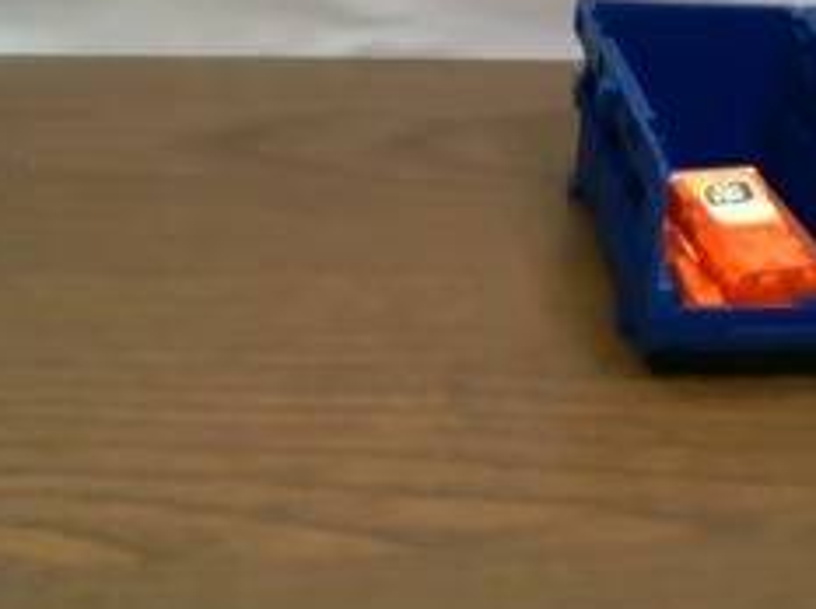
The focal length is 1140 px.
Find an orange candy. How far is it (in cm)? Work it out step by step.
Location: (751, 250)
Opposite edges: (687, 171), (793, 301)
Apparent size = √((793 − 687)² + (301 − 171)²) = 168 px
Physical size ≈ 6.2 cm
Distance = focal length × physical size ÷ apparent size = 1140 × 6.2 ÷ 168 = 42.1 cm
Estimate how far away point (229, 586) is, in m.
0.311
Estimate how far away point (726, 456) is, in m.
0.367
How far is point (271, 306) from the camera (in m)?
0.423
